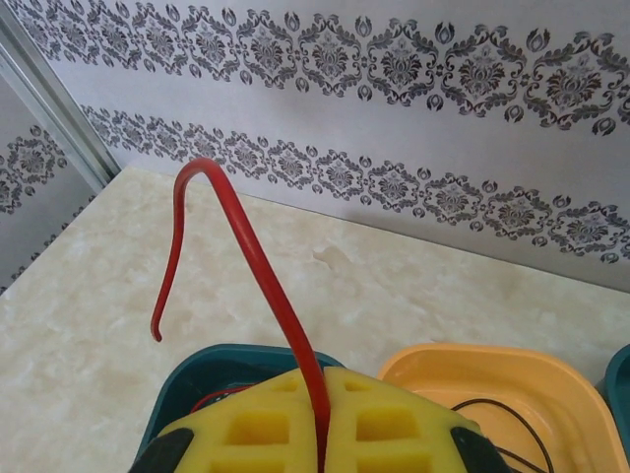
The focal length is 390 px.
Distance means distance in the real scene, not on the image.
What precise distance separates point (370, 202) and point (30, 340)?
1.345 feet

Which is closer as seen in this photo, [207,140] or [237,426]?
[237,426]

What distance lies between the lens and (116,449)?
1.139 ft

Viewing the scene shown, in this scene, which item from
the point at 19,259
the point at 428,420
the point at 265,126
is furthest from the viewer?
the point at 19,259

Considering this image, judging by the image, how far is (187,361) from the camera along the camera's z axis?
0.32 meters

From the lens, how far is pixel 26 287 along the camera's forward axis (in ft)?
1.55

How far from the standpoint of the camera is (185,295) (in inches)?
17.27

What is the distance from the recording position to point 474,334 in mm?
372

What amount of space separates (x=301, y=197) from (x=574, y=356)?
325 mm

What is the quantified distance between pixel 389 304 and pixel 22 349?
403 millimetres

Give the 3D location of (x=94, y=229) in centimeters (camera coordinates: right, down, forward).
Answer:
(-29.8, -1.6, 52.0)

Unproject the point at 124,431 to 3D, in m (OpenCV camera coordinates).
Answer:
(-0.177, 0.177, 0.356)

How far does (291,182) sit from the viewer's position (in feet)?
1.52

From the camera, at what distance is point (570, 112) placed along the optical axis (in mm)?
275

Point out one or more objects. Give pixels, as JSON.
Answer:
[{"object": "red cable", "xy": [258, 267]}]

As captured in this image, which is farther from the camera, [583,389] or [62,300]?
[62,300]

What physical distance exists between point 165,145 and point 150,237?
124 mm

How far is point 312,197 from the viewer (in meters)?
0.47
